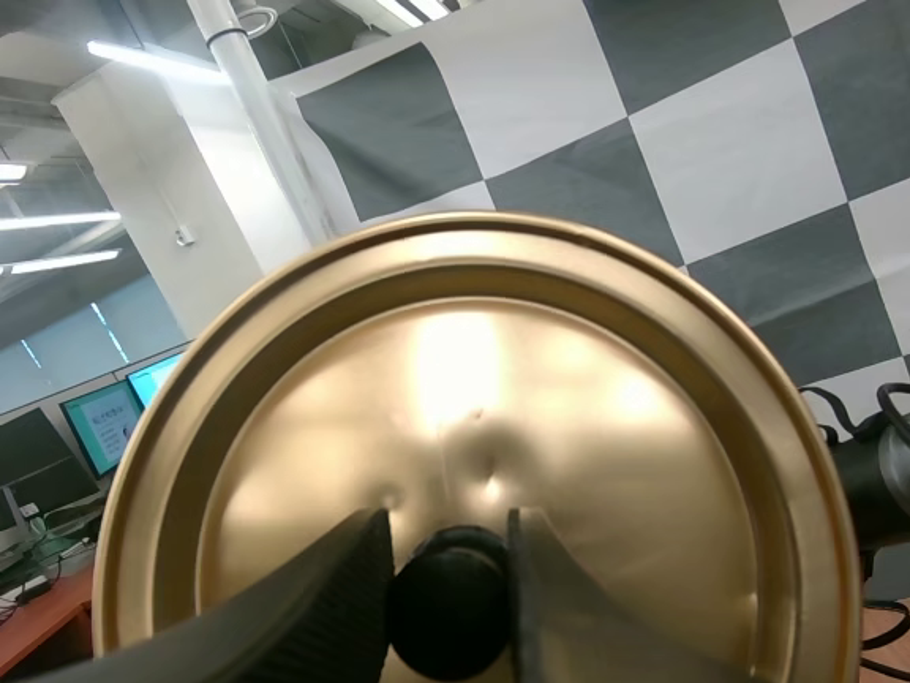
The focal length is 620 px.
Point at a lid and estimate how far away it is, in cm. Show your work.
Position in the image: (447, 370)
Endpoints: (149, 409), (846, 510)
Apparent span = √((846 − 149)² + (510 − 409)²) = 704 px
Physical span ≈ 16.8 cm
Distance from the camera = focal length × physical span / apparent span = 620 × 16.8 / 704 = 14.8 cm
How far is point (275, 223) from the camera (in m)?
4.271
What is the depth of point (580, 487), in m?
0.152
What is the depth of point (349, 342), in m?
0.161
